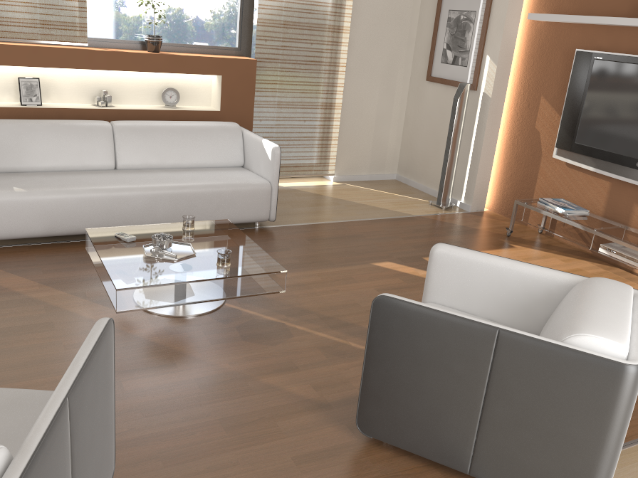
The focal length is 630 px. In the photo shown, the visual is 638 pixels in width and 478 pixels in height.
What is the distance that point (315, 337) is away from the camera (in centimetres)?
335

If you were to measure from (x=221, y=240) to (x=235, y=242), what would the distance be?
88mm

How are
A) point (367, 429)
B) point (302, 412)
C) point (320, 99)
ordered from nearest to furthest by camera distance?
1. point (367, 429)
2. point (302, 412)
3. point (320, 99)

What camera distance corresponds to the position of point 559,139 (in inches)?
206

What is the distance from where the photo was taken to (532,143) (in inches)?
221

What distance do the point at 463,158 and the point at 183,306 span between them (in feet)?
11.5

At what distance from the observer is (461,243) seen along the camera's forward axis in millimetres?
5078

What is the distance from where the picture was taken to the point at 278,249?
4.55 metres

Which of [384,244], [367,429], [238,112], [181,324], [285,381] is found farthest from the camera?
[238,112]

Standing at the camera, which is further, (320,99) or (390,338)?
(320,99)

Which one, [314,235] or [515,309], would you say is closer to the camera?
[515,309]

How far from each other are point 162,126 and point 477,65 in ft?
9.41

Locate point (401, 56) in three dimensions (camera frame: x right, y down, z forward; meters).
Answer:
(0.85, -1.89, 6.51)

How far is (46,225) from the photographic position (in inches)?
162

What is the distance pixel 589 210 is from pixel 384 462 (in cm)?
350

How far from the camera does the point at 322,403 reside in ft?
9.13

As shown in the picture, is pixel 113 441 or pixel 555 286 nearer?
pixel 113 441

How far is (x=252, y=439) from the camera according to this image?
2.50m

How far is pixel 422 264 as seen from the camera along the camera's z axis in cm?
454

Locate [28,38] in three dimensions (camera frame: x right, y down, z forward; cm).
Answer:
(-226, -155, 483)

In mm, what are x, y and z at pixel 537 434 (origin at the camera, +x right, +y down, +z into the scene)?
(746, 668, 2186)

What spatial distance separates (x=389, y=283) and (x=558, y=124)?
2.33 meters

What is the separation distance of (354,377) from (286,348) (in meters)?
0.40
